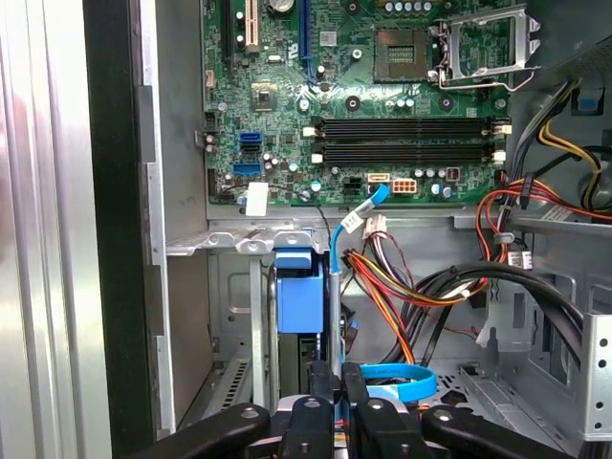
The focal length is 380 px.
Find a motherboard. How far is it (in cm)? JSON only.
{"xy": [328, 105], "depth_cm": 30.5}
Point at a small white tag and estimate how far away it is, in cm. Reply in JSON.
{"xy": [258, 188], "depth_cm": 25.7}
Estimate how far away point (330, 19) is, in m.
0.300
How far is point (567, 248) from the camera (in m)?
0.236
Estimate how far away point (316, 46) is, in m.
0.301
